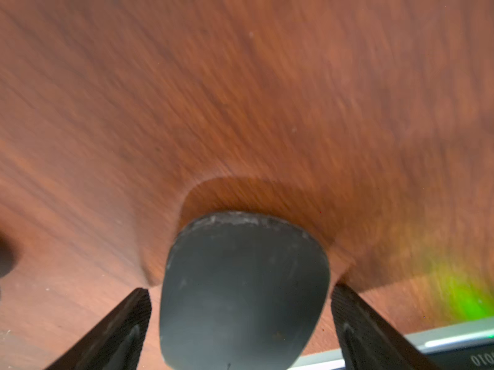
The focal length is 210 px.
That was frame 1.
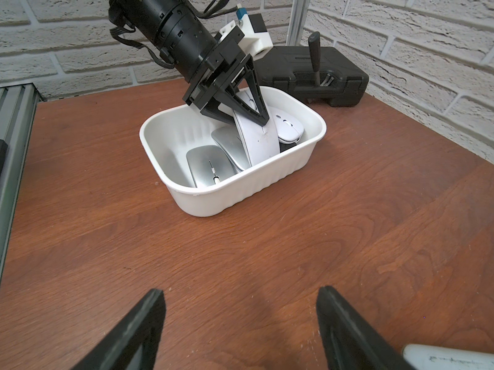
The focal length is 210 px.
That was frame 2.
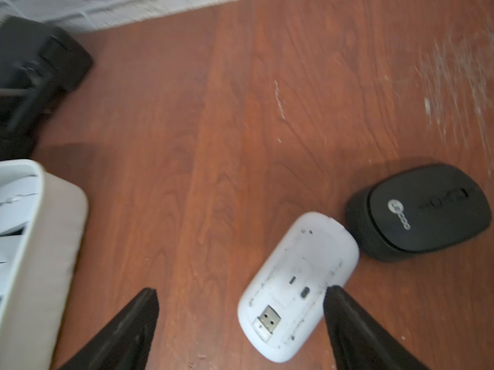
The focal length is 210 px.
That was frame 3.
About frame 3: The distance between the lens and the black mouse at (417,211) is 15.7 cm.
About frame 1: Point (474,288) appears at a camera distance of 9.4 cm.
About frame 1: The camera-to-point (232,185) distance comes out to 6.8 cm.
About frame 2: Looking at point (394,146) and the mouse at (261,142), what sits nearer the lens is the mouse at (261,142).
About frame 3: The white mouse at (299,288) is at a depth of 16.0 cm.
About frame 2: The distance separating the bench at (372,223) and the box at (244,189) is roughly 17.1 cm.
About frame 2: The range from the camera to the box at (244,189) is 25.7 cm.
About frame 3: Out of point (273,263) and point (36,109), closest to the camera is point (273,263).
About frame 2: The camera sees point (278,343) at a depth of 18.6 cm.
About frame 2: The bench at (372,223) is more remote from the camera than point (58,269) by 6.3 cm.
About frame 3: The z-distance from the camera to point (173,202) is 23.7 cm.
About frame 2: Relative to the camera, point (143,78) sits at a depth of 55.2 cm.
